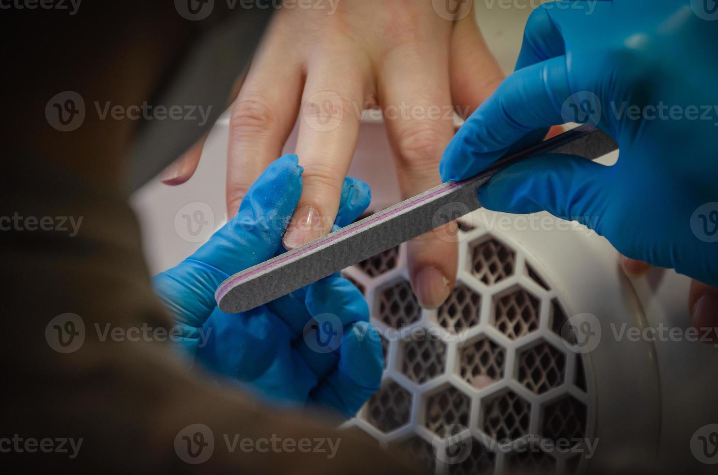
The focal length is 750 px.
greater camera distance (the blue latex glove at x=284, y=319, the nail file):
the blue latex glove
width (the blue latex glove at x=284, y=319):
9 centimeters
